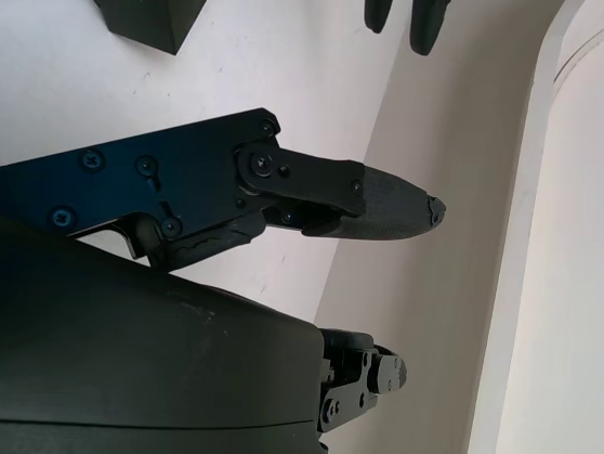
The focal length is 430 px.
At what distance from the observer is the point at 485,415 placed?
62.4 centimetres

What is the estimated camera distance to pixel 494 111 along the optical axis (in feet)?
2.915

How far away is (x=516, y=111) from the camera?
0.877 meters

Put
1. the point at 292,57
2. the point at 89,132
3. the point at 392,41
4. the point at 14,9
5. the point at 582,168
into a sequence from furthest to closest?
the point at 582,168 > the point at 392,41 > the point at 292,57 > the point at 89,132 > the point at 14,9

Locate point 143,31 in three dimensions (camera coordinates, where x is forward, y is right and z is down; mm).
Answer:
(229, -87, -107)

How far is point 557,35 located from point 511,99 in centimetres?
15.7

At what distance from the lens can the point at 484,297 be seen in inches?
32.31

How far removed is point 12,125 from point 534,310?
2.778ft

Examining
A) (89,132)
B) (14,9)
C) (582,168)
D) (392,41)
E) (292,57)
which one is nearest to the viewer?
(14,9)

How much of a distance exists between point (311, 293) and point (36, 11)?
53.2cm

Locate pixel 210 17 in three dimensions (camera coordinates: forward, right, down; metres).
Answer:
(0.302, -0.066, -0.151)

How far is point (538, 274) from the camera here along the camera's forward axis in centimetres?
80.7

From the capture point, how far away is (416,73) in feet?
3.107

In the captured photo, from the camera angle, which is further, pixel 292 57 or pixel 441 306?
pixel 441 306

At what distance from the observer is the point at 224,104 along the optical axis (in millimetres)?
341

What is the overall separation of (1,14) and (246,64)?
0.648 ft

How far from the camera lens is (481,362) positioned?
670 millimetres

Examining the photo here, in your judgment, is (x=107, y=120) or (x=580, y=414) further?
(x=580, y=414)

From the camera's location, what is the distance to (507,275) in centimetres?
67.9

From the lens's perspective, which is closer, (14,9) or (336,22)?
(14,9)

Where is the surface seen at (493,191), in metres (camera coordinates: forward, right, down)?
(0.857, 0.383, -0.072)

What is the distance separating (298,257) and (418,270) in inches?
14.43

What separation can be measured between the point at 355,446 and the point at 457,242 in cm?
43.7
